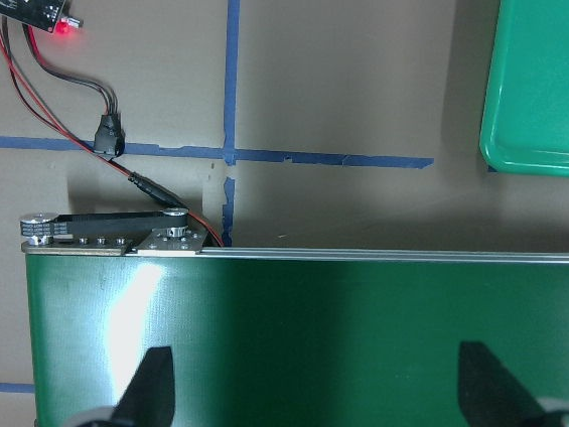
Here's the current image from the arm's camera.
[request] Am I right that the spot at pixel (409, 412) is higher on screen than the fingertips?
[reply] No.
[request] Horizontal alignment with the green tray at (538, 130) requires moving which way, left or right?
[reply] For the green tray at (538, 130), it's right.
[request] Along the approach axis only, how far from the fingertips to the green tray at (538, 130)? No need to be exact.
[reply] About 28 centimeters along the axis.
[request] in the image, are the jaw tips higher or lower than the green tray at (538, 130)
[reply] In the image, the jaw tips appear lower than the green tray at (538, 130).
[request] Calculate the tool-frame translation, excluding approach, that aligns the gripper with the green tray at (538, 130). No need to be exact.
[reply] Go 22 centimeters to the right and 8 centimeters up.
